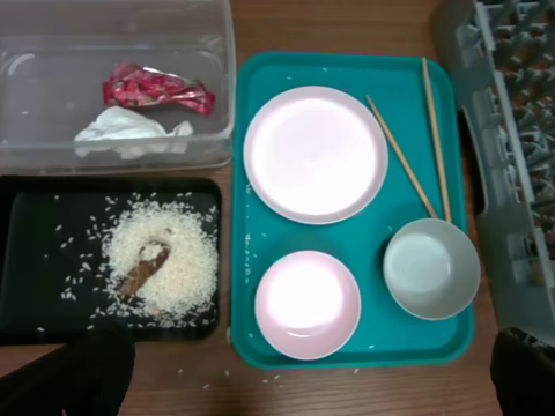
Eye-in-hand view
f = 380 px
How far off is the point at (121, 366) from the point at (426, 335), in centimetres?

approximately 45 centimetres

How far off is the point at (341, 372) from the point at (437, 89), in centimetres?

approximately 40 centimetres

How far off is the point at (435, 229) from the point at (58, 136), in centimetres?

approximately 49 centimetres

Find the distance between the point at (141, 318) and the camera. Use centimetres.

approximately 46 centimetres

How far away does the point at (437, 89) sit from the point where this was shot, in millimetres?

approximately 514 millimetres

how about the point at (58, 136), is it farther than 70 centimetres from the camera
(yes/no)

no

